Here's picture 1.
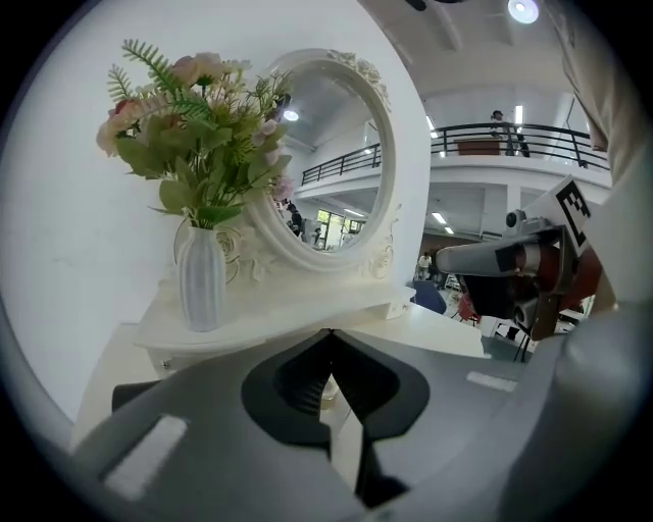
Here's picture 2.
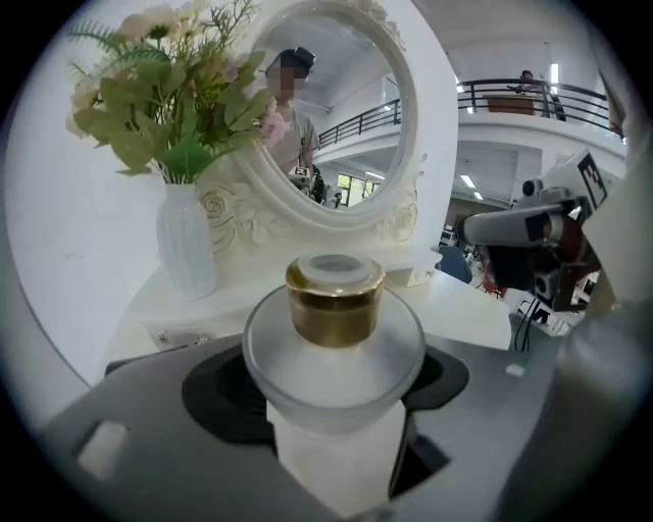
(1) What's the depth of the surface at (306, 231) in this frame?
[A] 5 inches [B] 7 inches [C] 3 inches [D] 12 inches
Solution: D
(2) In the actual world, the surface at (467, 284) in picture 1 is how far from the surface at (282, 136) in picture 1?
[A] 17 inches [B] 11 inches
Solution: B
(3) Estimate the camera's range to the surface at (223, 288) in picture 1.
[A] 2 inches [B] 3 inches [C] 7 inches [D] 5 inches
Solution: C
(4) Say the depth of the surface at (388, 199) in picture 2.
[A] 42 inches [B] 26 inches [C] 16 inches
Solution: C
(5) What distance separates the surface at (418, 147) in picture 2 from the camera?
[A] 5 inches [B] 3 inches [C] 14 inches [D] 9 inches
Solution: C
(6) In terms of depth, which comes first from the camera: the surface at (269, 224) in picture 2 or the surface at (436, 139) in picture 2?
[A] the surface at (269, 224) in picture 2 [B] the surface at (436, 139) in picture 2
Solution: A
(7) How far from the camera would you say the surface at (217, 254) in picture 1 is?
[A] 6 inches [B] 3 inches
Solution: A
